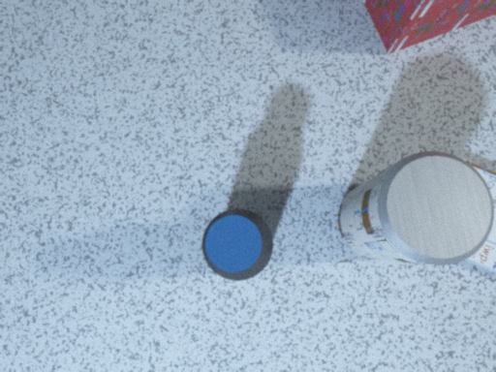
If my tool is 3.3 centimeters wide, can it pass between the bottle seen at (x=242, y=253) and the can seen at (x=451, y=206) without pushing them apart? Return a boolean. True
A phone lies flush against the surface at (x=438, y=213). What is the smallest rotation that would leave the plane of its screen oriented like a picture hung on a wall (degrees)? 90 degrees
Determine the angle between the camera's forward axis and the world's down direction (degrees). 9 degrees
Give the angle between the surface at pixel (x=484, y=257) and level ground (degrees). 0 degrees
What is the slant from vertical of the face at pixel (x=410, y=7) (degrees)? 0 degrees
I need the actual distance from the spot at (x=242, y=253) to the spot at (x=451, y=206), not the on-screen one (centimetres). 12.1 centimeters
